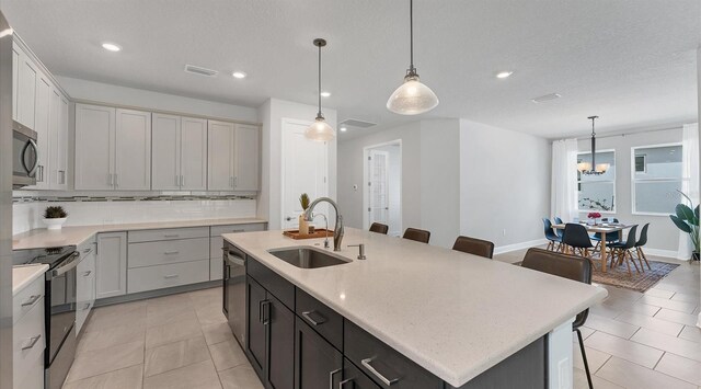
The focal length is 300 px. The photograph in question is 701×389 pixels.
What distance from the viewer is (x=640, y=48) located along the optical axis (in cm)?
278

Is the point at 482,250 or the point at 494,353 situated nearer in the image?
the point at 494,353

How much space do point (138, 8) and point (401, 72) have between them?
242 centimetres

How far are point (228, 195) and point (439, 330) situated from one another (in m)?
4.21

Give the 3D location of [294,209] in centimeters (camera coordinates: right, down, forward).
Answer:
(-82, 22, 433)

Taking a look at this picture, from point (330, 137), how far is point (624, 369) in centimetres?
293

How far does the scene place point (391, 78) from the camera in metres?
3.50

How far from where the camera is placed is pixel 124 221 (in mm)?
3850

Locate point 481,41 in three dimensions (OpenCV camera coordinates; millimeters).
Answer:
(1163, -1363, 2641)

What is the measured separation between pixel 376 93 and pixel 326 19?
1.81 m

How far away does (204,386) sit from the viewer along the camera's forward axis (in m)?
2.02

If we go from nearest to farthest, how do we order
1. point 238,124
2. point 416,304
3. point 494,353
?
point 494,353 < point 416,304 < point 238,124

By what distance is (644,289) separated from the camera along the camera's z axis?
3.91 metres

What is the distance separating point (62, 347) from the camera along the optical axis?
2.00 meters

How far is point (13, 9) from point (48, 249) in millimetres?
1762

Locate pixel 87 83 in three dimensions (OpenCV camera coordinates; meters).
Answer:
(-3.15, -1.32, 3.55)

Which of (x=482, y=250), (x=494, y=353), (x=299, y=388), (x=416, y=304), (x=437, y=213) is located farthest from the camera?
(x=437, y=213)

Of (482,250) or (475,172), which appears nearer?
(482,250)

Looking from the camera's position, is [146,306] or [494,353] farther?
[146,306]

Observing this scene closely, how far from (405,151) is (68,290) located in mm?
5075

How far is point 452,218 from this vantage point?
547 centimetres

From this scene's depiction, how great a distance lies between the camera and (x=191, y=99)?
4.19m

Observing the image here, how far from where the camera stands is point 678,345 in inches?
99.6
